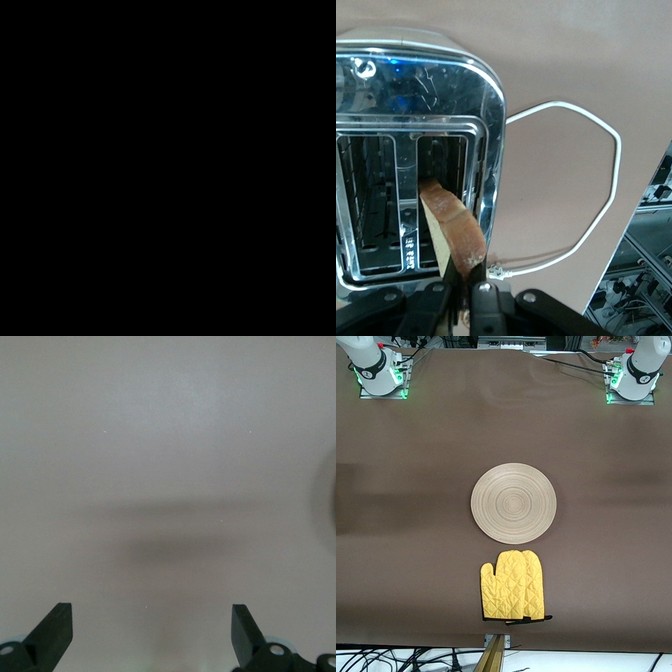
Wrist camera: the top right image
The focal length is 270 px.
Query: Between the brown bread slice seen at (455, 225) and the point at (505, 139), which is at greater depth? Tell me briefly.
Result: The point at (505, 139) is further.
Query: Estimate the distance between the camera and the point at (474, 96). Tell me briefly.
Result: Roughly 188 millimetres from the viewpoint.
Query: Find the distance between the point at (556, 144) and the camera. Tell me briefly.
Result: Its depth is about 453 millimetres.
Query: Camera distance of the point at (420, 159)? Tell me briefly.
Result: I'd estimate 208 millimetres.
